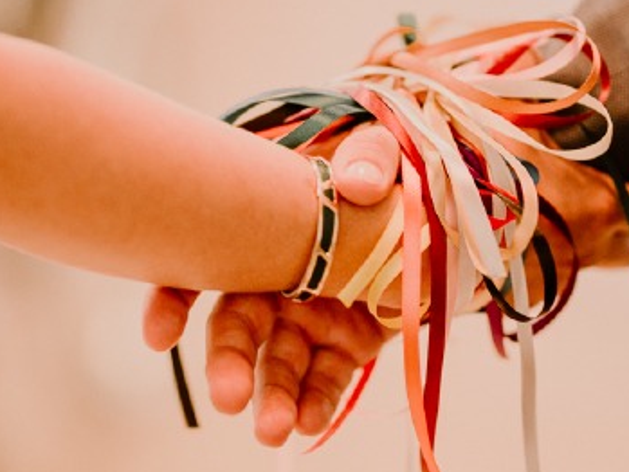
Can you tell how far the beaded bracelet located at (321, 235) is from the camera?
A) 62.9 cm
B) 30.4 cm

A

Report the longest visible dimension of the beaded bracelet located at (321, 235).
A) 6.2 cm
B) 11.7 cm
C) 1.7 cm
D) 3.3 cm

A

